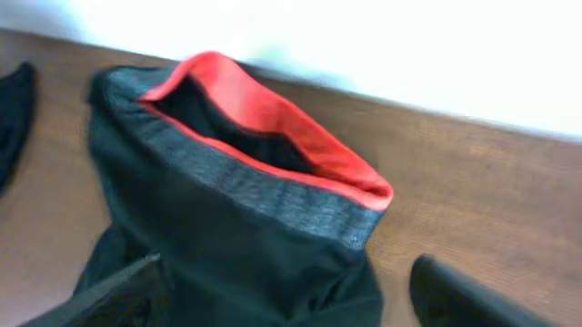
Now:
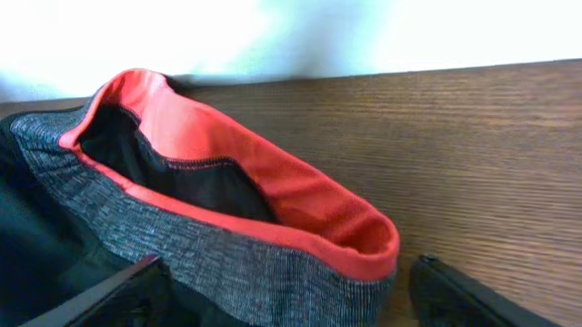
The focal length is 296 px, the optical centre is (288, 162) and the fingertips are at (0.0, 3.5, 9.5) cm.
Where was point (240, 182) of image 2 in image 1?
[292, 151]
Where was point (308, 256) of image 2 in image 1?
[346, 195]
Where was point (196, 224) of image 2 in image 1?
[262, 172]
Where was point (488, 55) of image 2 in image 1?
[453, 105]
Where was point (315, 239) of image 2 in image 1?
[351, 187]
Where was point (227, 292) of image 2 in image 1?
[286, 212]
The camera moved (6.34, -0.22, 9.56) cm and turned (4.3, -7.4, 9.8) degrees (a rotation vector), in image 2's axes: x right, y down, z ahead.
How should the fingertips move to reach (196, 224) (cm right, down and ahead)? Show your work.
Match in image 1: (262, 172)
Lens distortion: small
Without the rotation = (262, 172) rotated by (-4.3, 7.4, -9.8) degrees = (304, 195)
Shift in x = 304 - 196 = 108 px
Pixels from centre = 304 - 288 = 16 px
Depth = (focal length * move right - pixels from centre * move ahead) / shift = (296 * 6.34 - 16 * 9.56) / 108 = (1876.64 - 152.96) / 108 = 1723.68 / 108 = 16.0 cm
Right of the camera = (x - centre x) * depth / focal length = (196 - 288) * 16.0 / 296 = -5.0 cm
Down from the camera = (y - centre y) * depth / focal length = (224 - 162) * 16.0 / 296 = 3.4 cm
Offset = (right, down, depth) - fingertips = (-5.0, 3.4, 16.0) - (0.0, 3.5, 9.5) = (-5.0, -0.1, 6.5) cm
Would the fingertips close on that exact spot? no
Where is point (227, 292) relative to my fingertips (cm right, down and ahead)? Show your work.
Match in image 1: (286, 212)
Lens distortion: small
Without the rotation = (286, 212) rotated by (-4.3, 7.4, -9.8) degrees = (335, 232)
Shift in x = 335 - 227 = 108 px
Pixels from centre = 335 - 288 = 47 px
Depth = (focal length * move right - pixels from centre * move ahead) / shift = (296 * 6.34 - 47 * 9.56) / 108 = (1876.64 - 449.32) / 108 = 1427.32 / 108 = 13.2 cm
Right of the camera = (x - centre x) * depth / focal length = (227 - 288) * 13.2 / 296 = -2.7 cm
Down from the camera = (y - centre y) * depth / focal length = (292 - 162) * 13.2 / 296 = 5.8 cm
Offset = (right, down, depth) - fingertips = (-2.7, 5.8, 13.2) - (0.0, 3.5, 9.5) = (-2.7, 2.3, 3.7) cm
Would the fingertips close on that exact spot? no
